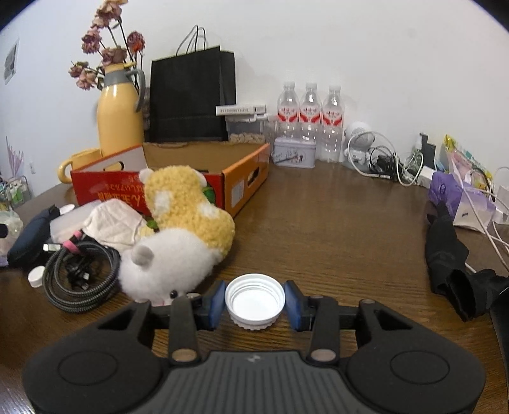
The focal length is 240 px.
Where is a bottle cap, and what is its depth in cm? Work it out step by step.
Location: (254, 302)
Endpoints: (255, 273), (255, 330)
Span in the image = 330 − 273 = 57 px
Physical span ≈ 3.7 cm
Depth = focal length × physical span / span in the image = 240 × 3.7 / 57 = 15.6 cm
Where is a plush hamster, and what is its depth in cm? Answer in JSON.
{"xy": [178, 242], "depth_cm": 17.3}
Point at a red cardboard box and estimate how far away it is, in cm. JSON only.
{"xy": [242, 178], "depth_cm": 31.8}
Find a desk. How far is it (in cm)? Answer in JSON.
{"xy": [333, 223], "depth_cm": 31.6}
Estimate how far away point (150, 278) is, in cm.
15.0
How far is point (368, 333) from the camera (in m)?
0.068
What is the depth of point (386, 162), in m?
0.552
